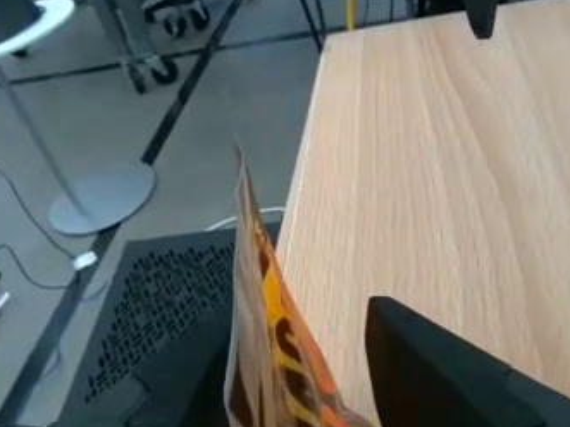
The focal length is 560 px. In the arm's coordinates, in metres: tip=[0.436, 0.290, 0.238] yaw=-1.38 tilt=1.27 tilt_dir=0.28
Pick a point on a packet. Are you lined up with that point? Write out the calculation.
Packet: at (279, 362)
Where the gripper would land if it went straight down: (311, 331)
Gap right in the picture ≈ -0.006 m
Gap up in the picture ≈ -0.007 m
Picture right, in the arm's axes = (cos(yaw), sin(yaw)) = (cos(-1.38), sin(-1.38)) = (0.190, -0.982)
Picture up, in the arm's axes = (-sin(yaw), cos(yaw)) = (0.982, 0.190)
Move = gap right × picture right + gap up × picture up = -0.006 × (0.190, -0.982) + (-0.007) × (0.982, 0.190) = (-0.008, 0.005) m
Goal = tip + move = (0.436, 0.290) + (-0.008, 0.005) = (0.428, 0.295) m
Length of the move = √((-0.008)² + 0.005²) = 0.009 m
Lined up (within 0.02 m)? 0.009 < 0.02, so yes
